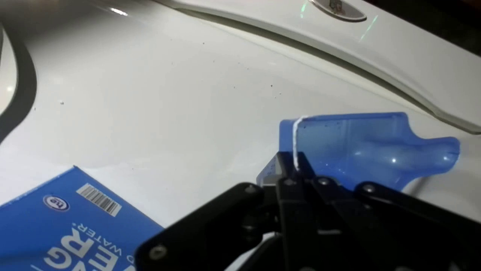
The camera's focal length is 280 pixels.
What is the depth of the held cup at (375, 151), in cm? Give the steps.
Physical span ≈ 10.5 cm
Edge pixels: (280, 151), (460, 151)
Span in the image = 460 − 280 = 180 px
Distance = focal length × physical span / span in the image = 280 × 10.5 / 180 = 16.3 cm
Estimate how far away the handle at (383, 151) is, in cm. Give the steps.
Physical span ≈ 10.5 cm
Edge pixels: (279, 151), (460, 151)
Span in the image = 460 − 279 = 181 px
Distance = focal length × physical span / span in the image = 280 × 10.5 / 181 = 16.2 cm
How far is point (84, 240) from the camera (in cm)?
20.1
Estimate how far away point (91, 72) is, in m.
0.276
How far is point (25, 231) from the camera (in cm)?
17.5
